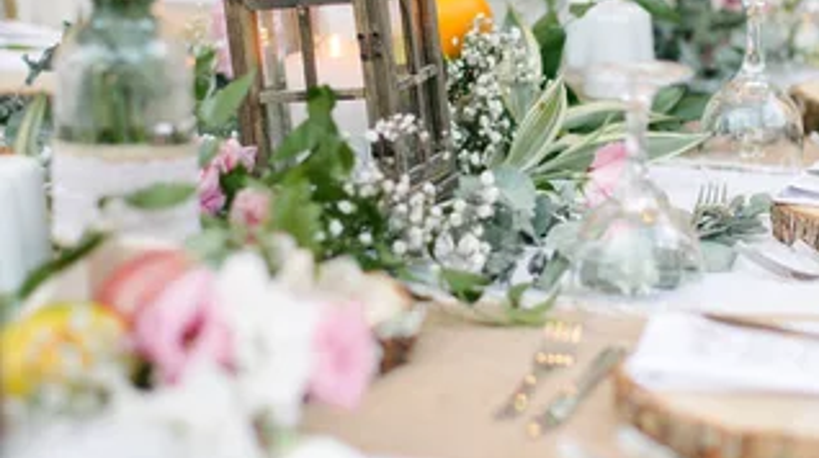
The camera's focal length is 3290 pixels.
- I want to know how far the wooden lantern at column 341, row 34 is from the camera. Report lengths in meters.
- 2.46 metres
- does the wine glass at column 634, row 201 exceed 1 metre in distance from the camera
Reply YES or NO.
- YES
- Which one is farther, camera-wise: point column 807, row 281 or point column 163, row 135?
- point column 807, row 281
- From where the camera is, is the glass vase at column 122, row 111 the more distant one compared to point column 753, row 160? Reply YES or NO.
- NO
- Can you estimate how far the glass vase at column 122, row 111 is from the wooden lantern at column 341, row 34? Report lengths in meters.
- 0.33 metres
